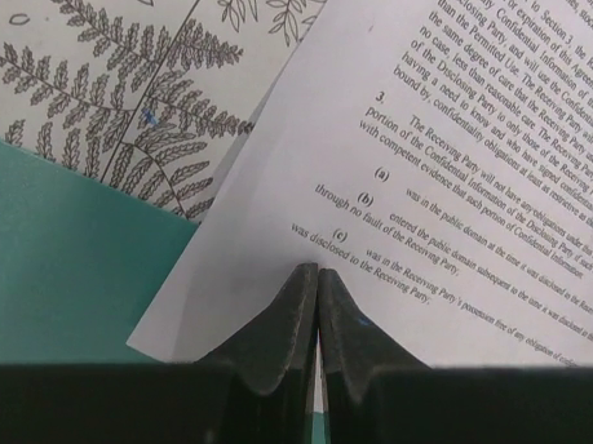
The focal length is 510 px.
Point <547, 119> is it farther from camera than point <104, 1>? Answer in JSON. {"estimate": true}
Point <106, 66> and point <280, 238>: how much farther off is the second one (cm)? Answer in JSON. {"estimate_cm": 2.6}
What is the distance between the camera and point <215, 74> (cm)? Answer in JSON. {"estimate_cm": 12.7}
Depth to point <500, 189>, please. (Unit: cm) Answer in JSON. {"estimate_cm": 15.9}
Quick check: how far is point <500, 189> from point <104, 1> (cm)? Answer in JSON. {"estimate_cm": 12.4}
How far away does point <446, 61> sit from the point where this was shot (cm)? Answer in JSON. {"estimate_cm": 14.0}
